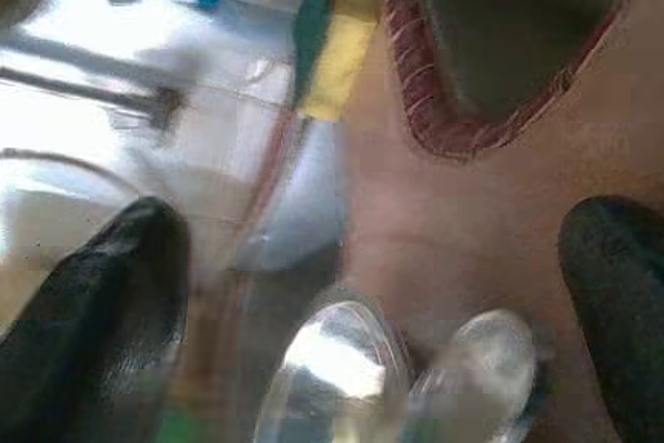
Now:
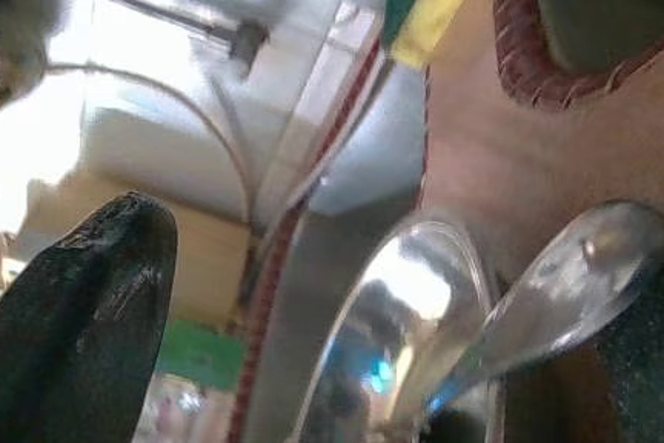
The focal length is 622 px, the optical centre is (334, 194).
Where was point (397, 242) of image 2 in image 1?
[315, 323]
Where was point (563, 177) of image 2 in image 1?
[475, 233]
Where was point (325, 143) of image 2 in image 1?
[260, 200]
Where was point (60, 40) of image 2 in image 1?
out of view
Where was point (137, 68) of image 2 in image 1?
[54, 148]
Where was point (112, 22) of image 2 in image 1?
[22, 104]
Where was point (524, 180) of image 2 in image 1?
[441, 237]
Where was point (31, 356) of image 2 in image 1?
on the gripper
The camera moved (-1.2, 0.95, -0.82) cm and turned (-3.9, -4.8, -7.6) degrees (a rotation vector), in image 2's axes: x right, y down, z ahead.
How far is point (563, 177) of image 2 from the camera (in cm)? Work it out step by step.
In image 1: (475, 233)
Lens distortion: small
Without the rotation = (475, 233) rotated by (3.9, 4.8, 7.6) degrees = (527, 213)
Shift in x = 527 − 563 = -36 px
Pixels from centre = 527 − 334 = 193 px
Depth = (focal length × move right − pixels from centre × move ahead) ÷ shift = (622 × (-1.2) − 193 × (-0.82)) ÷ (-36) = (-746.4 − (-158.26)) ÷ (-36) = -588.14 ÷ (-36) = 16.3 cm
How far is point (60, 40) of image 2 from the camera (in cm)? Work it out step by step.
In image 1: out of view, so can't triangulate
Depth by eye ≈ 66.7 cm
